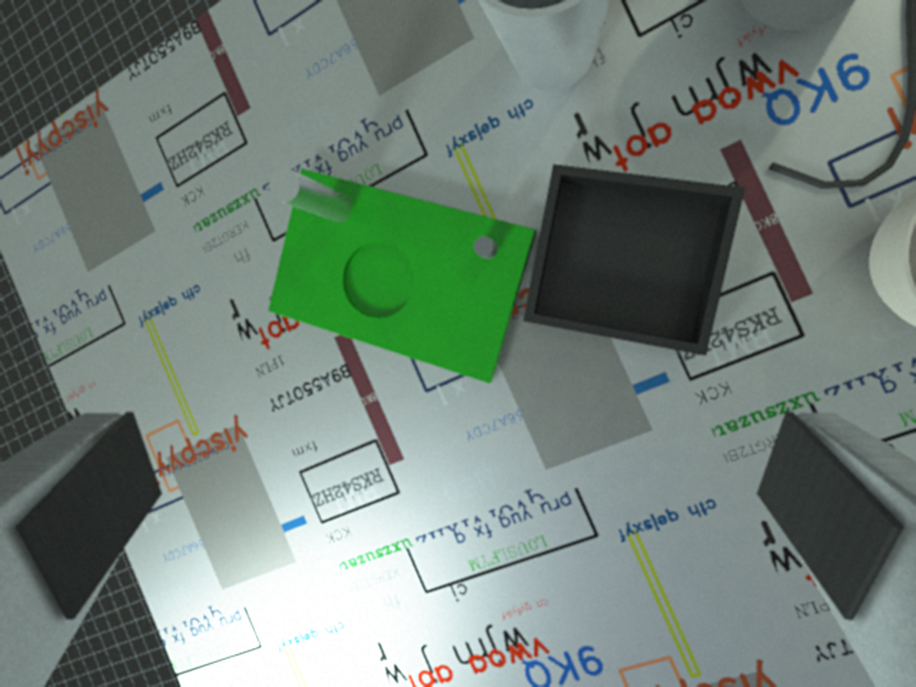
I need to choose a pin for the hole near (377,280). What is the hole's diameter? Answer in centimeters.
4.6 centimeters
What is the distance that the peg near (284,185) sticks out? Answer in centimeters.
6.2 centimeters
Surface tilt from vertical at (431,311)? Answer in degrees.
90 deg
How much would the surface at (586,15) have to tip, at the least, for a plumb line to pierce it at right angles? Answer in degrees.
84 deg
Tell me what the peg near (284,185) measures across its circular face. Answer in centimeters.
1.7 centimeters
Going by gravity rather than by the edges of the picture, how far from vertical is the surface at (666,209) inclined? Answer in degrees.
90 deg
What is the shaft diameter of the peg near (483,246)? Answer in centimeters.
1.1 centimeters
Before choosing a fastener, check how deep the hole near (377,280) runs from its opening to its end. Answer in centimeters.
0.4 centimeters
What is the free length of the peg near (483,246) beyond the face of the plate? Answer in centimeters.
1.6 centimeters
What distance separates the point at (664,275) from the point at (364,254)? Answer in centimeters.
17.7 centimeters
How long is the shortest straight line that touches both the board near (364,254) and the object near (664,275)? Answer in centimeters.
0.4 centimeters
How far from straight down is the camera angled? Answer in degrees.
14 deg
